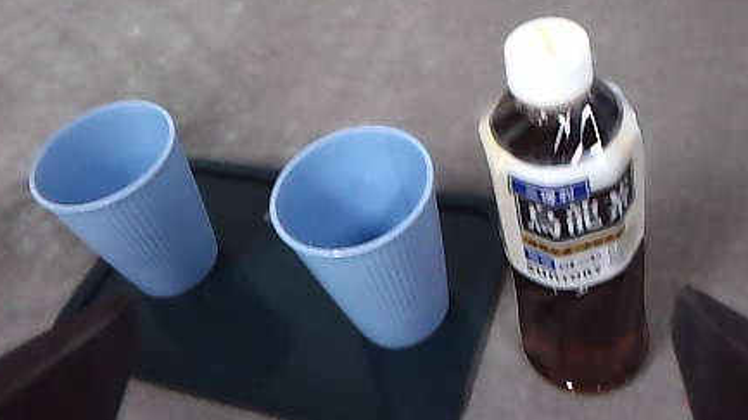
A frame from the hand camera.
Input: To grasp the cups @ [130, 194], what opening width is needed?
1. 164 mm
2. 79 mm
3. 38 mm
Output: 2
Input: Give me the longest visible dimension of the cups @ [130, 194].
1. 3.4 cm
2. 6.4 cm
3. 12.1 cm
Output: 3
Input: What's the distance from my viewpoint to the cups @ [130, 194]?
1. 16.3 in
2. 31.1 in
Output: 1
